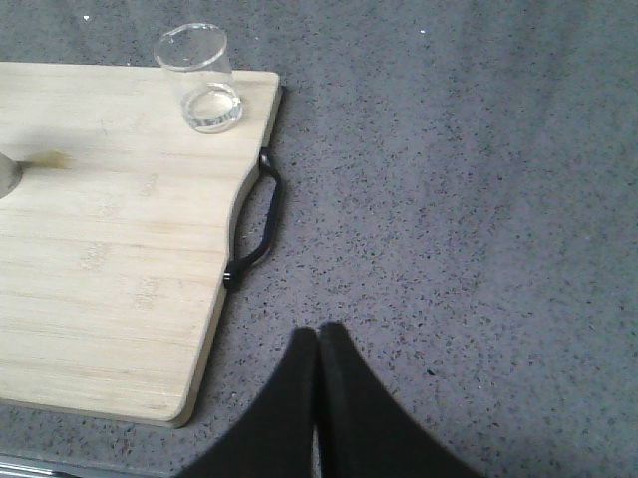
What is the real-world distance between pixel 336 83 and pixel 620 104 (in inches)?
8.73

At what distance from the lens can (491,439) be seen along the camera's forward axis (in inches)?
9.65

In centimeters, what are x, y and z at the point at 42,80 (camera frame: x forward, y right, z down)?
(41.6, -23.7, -12.6)

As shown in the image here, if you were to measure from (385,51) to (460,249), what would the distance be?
21.5cm

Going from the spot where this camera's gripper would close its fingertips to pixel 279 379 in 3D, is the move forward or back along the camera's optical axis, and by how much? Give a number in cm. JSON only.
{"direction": "back", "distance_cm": 3.0}

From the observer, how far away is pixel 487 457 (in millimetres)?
241

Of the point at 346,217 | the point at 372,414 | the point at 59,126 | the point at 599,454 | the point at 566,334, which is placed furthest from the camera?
the point at 59,126

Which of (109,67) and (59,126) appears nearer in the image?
(59,126)

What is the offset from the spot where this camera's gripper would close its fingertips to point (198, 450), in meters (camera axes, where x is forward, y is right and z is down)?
(0.132, -0.064, 0.081)

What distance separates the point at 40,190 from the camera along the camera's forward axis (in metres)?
0.343

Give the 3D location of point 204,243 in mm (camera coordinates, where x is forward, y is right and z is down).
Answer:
(307, -74, 9)

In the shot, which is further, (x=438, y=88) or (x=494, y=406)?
(x=438, y=88)

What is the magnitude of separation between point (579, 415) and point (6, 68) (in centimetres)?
50.4

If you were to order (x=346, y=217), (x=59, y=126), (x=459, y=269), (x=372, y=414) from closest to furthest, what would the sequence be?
(x=372, y=414) < (x=459, y=269) < (x=346, y=217) < (x=59, y=126)

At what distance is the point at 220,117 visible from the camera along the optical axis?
35.5 cm

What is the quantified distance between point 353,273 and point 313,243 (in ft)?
0.114

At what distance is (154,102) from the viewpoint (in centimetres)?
39.0

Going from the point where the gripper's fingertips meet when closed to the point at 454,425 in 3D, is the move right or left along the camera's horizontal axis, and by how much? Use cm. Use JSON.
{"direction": "right", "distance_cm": 6.6}

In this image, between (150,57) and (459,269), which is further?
(150,57)

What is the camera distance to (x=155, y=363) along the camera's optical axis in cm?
26.2

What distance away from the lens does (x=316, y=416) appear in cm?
8.9

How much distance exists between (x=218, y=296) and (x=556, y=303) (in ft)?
0.647

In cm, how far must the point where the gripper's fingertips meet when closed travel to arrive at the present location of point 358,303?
17.8

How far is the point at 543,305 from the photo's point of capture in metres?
0.285

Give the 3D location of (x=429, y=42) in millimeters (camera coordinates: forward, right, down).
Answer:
(440, 95, -167)

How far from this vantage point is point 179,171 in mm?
344

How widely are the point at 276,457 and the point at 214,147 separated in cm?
31.2
